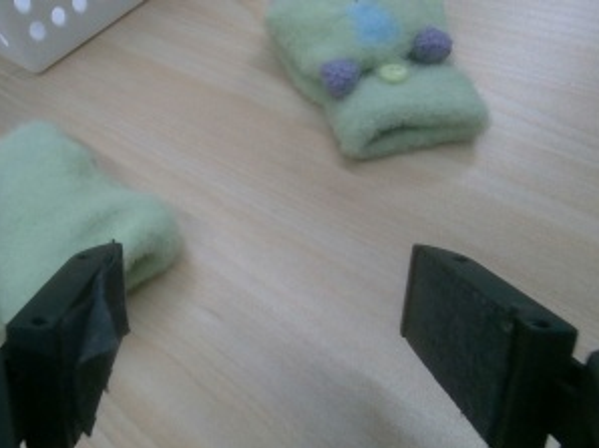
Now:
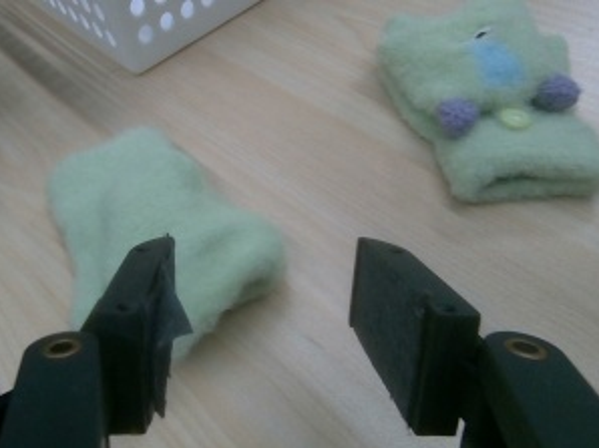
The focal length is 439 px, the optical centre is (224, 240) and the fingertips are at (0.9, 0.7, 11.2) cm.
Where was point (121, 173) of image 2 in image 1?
[7, 168]
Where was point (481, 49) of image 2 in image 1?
[356, 10]
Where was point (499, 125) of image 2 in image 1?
[380, 81]
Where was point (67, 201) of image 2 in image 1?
out of view
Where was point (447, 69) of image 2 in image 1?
[327, 33]
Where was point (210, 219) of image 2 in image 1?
[94, 202]
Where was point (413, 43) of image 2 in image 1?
[295, 11]
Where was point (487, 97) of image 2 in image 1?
[365, 55]
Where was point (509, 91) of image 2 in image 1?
[385, 47]
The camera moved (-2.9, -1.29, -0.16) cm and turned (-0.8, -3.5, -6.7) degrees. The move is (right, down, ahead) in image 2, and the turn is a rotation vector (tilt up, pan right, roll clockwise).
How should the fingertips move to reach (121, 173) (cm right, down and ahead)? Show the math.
Same point in image 1: (7, 168)
Lens distortion: small
Without the rotation = (7, 168) rotated by (0.8, 3.5, 6.7) degrees = (49, 141)
Parallax in x = 49 - 121 = -72 px
Pixels from centre = 49 - 224 = -175 px
Depth = (focal length * move right - pixels from centre * move ahead) / parallax = (439 * (-2.9) - (-175) * (-0.16)) / (-72) = (-1273.1 - 28) / (-72) = -1301.1 / (-72) = 18.1 cm
Right of the camera = (x - centre x) * depth / focal length = (121 - 224) * 18.1 / 439 = -4.2 cm
Down from the camera = (y - centre y) * depth / focal length = (173 - 240) * 18.1 / 439 = -2.8 cm
Offset = (right, down, depth) - fingertips = (-4.2, -2.8, 18.1) - (0.9, 0.7, 11.2) = (-5.1, -3.5, 6.9) cm
If I closed now, would that point be between the fingertips? no
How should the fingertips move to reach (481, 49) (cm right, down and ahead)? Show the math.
Same point in image 1: (356, 10)
Lens distortion: small
Without the rotation = (356, 10) rotated by (0.8, 3.5, 6.7) degrees = (414, 16)
Parallax in x = 414 - 481 = -67 px
Pixels from centre = 414 - 224 = 190 px
Depth = (focal length * move right - pixels from centre * move ahead) / parallax = (439 * (-2.9) - 190 * (-0.16)) / (-67) = (-1273.1 - (-30.4)) / (-67) = -1242.7 / (-67) = 18.5 cm
Right of the camera ~ 11.0 cm
Down from the camera ~ -8.2 cm
Offset = (right, down, depth) - fingertips = (11.0, -8.2, 18.5) - (0.9, 0.7, 11.2) = (10.1, -8.9, 7.3) cm
If I closed now, would that point be between the fingertips? no
